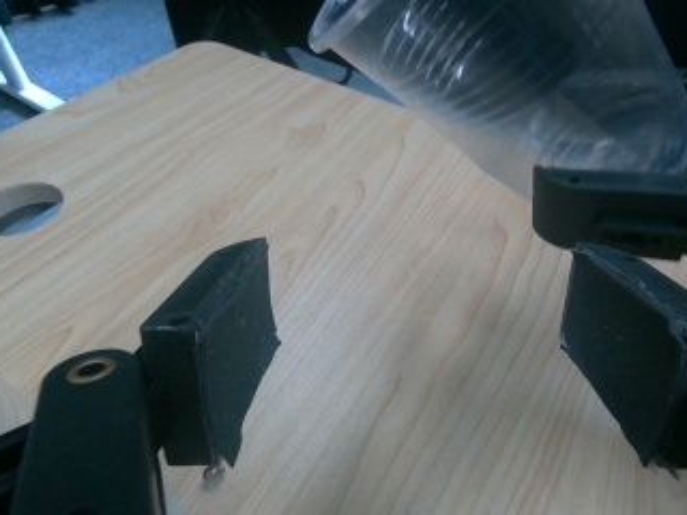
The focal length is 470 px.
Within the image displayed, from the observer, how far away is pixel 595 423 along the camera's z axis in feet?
0.698

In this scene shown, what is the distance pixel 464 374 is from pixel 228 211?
180 mm

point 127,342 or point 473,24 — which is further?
point 127,342

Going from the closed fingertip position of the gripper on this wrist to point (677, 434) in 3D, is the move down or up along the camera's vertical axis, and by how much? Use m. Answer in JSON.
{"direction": "down", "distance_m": 0.020}

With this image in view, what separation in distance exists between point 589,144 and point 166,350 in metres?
0.116

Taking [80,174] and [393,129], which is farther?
[393,129]

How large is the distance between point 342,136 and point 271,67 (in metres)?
0.128

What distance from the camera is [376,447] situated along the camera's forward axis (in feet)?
0.679

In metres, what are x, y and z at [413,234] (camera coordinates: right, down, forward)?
(0.045, -0.014, 0.296)

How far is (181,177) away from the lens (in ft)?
1.090

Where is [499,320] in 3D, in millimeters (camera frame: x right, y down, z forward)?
(86, 35, 252)

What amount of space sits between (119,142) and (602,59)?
34.0 cm

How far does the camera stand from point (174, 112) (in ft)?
1.264

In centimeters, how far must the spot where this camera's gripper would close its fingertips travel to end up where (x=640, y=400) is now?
5.3

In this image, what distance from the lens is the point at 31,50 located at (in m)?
1.707

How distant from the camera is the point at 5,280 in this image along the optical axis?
270mm

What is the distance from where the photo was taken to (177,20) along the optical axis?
1281mm

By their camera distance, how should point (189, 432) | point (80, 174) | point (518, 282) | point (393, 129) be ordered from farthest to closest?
1. point (393, 129)
2. point (80, 174)
3. point (518, 282)
4. point (189, 432)

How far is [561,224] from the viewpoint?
4.94 inches

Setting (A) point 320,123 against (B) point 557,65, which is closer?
(B) point 557,65

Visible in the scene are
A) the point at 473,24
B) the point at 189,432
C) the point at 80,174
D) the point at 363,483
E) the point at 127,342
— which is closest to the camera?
the point at 189,432

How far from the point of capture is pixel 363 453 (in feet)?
0.673

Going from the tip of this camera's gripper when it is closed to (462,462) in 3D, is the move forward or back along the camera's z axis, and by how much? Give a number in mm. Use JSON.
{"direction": "forward", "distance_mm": 89}

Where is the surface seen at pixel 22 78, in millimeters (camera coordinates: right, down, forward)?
(-951, -534, 1447)

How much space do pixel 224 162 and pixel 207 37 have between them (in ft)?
3.725

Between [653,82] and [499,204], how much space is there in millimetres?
204

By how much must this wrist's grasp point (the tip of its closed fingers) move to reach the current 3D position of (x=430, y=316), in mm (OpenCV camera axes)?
(31, 25, 141)
